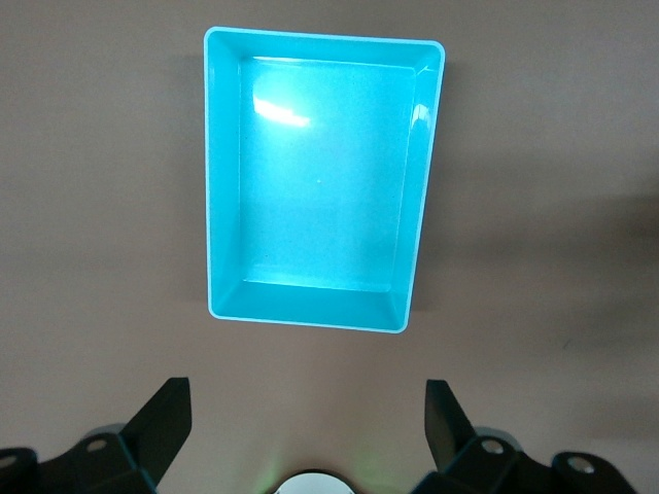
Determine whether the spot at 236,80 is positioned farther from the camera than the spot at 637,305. no
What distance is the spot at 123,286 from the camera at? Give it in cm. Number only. 58.7
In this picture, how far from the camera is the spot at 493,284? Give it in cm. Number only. 56.8
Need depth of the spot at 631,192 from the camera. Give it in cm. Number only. 52.5
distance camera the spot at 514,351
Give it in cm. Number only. 59.9
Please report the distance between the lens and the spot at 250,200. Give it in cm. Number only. 54.4
